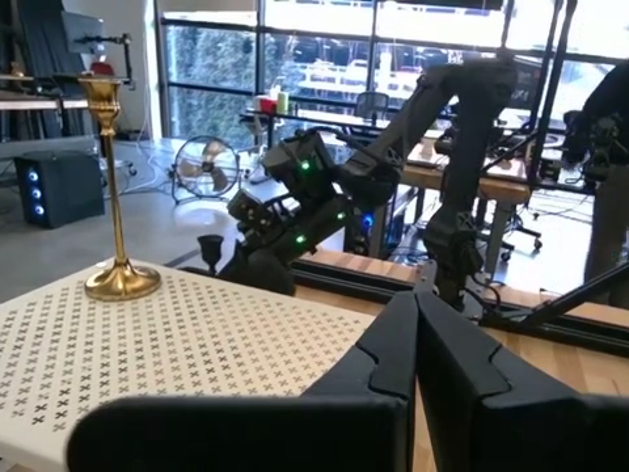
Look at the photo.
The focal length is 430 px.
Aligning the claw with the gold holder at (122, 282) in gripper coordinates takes 26 centimeters to the left and 13 centimeters down.
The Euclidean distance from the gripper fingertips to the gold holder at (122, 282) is 40 centimeters.
